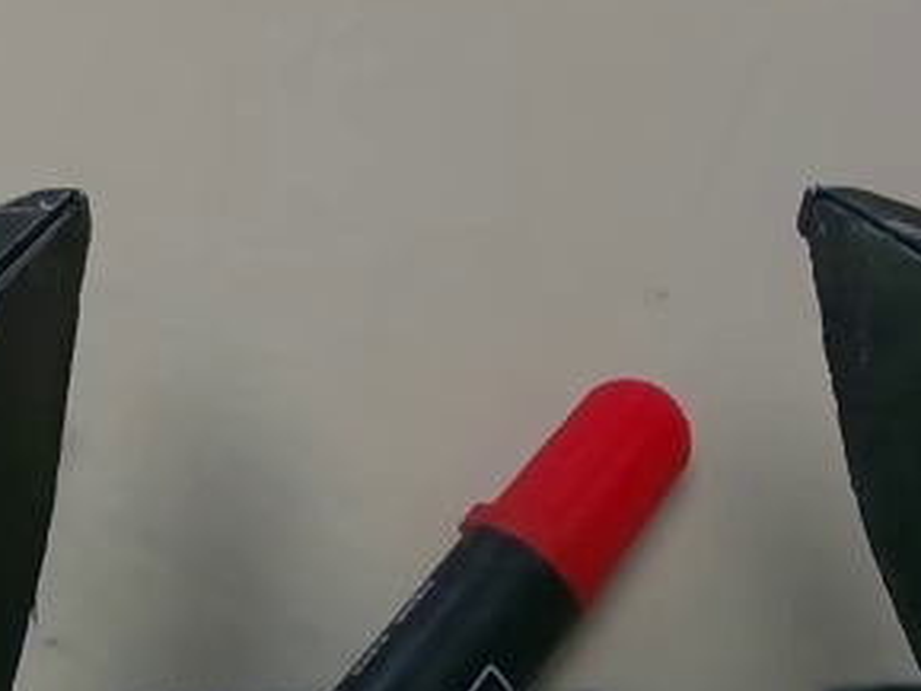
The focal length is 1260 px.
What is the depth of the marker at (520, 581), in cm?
15.0
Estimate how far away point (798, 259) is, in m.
0.195
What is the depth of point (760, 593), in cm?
16.8
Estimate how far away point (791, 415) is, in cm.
18.1
